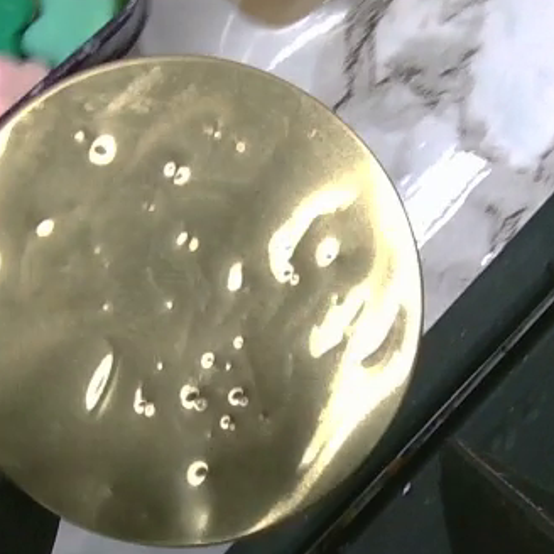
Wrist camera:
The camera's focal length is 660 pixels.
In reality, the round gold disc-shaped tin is 0.07 m wide.
